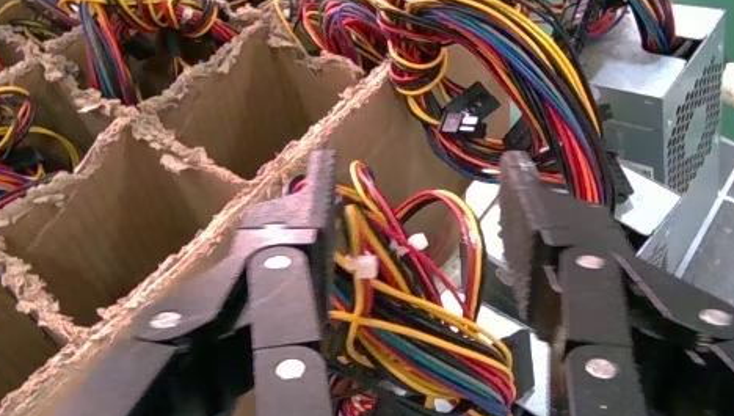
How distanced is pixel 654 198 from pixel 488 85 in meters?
0.09

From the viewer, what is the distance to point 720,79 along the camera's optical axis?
1.294 feet

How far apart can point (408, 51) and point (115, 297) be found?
0.686 ft

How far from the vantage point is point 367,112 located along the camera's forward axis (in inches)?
12.55

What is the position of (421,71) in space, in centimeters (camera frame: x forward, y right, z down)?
(31.3, 2.5, -6.3)

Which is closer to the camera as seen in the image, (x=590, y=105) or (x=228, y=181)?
(x=590, y=105)

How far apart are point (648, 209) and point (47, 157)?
31.6 cm

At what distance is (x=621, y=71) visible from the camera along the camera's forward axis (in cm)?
35.6

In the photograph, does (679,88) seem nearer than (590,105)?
No

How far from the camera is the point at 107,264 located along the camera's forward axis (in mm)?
362

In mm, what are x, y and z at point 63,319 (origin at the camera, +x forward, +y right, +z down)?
(276, -121, 44)

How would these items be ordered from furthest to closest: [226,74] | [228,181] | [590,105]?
[226,74], [228,181], [590,105]

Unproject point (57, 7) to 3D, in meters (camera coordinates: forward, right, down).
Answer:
(0.377, -0.173, -0.112)

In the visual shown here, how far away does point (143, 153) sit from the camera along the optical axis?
0.34 meters

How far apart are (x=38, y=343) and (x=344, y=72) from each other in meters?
0.21

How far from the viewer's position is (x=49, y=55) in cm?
36.8

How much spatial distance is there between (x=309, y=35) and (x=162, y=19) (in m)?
0.08

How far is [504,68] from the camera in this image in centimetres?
27.1

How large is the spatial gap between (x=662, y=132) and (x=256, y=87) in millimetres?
224

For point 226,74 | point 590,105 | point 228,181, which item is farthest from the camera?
point 226,74

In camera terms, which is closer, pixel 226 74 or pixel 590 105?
pixel 590 105

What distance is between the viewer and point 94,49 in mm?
351

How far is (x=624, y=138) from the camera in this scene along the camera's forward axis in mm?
368
